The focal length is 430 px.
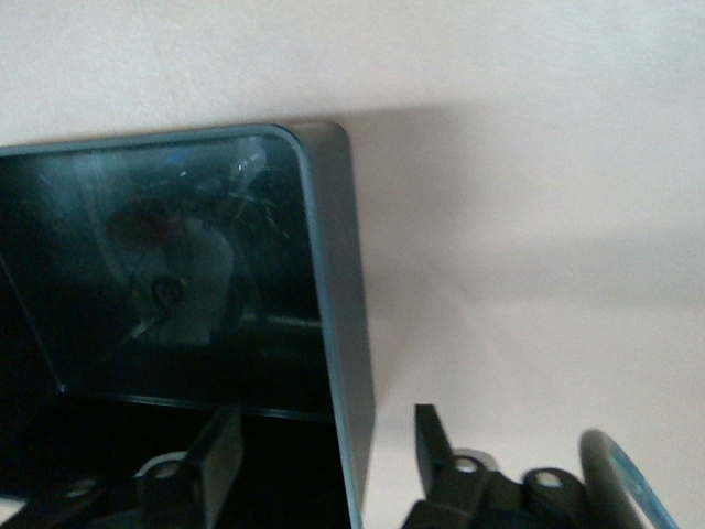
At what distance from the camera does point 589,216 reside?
231 mm

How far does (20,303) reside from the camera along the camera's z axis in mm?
333

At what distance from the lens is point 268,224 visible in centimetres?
26.2

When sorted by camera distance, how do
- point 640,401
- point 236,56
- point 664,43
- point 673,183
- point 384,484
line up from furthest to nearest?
1. point 384,484
2. point 640,401
3. point 236,56
4. point 673,183
5. point 664,43

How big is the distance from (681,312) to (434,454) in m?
0.203

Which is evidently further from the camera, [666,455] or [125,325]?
[125,325]

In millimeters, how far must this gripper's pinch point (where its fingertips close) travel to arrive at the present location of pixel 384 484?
225

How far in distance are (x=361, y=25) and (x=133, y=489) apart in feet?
0.730

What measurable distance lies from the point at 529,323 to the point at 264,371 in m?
0.184

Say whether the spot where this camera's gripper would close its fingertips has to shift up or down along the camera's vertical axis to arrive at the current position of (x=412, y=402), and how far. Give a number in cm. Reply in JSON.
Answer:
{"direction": "down", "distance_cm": 4.0}

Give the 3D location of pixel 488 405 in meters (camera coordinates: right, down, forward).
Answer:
(0.093, 0.096, 0.295)

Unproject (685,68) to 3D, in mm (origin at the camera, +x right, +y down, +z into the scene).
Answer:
(153, -91, 196)

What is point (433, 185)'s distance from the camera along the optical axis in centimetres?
24.4

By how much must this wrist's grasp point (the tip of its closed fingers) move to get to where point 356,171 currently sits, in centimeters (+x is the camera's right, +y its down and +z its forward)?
(1.1, -11.5, 8.7)

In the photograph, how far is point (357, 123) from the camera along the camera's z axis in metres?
0.240

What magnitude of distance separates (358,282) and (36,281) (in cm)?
25.8

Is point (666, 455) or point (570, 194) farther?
point (666, 455)

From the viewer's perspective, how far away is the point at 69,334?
1.111ft

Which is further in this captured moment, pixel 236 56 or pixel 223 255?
pixel 223 255

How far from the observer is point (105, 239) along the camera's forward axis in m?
0.295

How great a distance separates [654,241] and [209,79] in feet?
0.871

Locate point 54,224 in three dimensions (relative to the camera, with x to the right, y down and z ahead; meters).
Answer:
(-0.213, -0.030, 0.299)

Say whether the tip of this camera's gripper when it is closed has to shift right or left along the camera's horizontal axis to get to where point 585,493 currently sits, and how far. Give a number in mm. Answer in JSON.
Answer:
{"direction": "right", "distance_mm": 64}

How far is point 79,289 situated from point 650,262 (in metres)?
0.380

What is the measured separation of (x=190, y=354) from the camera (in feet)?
1.047

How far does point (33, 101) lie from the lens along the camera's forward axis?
0.908 ft

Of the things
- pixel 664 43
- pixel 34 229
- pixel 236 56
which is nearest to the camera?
pixel 664 43
